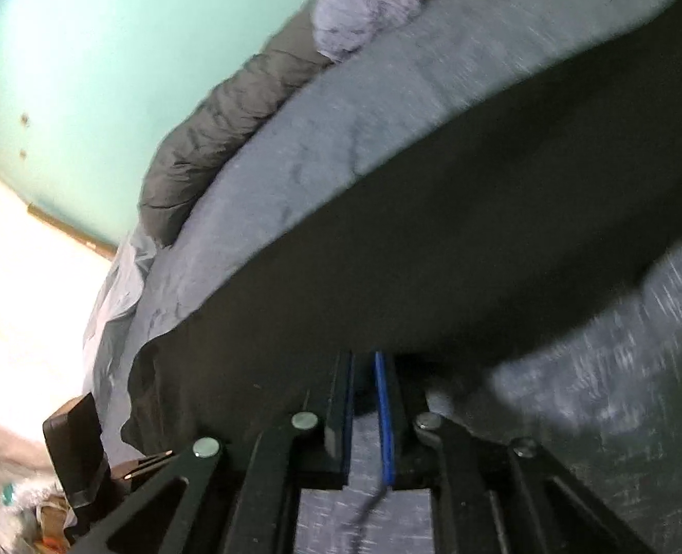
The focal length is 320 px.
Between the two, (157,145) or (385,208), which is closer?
(385,208)

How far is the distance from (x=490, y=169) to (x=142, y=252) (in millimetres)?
1402

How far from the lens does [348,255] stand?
21.7 centimetres

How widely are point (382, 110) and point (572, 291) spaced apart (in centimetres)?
30.0

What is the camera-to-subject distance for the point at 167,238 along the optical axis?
3.153ft

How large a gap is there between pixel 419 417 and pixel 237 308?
262 mm

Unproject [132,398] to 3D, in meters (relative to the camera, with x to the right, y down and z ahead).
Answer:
(-0.380, 0.216, 0.450)

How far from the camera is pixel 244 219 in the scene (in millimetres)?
488

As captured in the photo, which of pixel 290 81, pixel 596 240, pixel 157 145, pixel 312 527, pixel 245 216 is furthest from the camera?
pixel 157 145

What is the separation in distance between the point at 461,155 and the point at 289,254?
0.534ft

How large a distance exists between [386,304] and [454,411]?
7.1 cm

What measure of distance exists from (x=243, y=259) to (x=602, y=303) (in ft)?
1.27

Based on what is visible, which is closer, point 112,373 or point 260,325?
point 260,325

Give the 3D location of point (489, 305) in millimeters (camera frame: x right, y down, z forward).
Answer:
(69, 13, 135)

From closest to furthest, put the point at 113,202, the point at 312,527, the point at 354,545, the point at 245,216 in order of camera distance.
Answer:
the point at 354,545, the point at 312,527, the point at 245,216, the point at 113,202

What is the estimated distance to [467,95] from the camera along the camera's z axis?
0.23 metres

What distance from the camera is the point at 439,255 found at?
0.540 ft

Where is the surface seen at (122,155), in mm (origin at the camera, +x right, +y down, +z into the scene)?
(-1082, -589, 1192)

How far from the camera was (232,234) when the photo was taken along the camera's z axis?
1.642ft

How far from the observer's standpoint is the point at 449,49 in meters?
0.30

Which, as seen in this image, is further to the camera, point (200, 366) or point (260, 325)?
point (200, 366)

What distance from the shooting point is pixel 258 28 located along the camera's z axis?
798 mm

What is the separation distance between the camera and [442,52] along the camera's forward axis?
306 millimetres
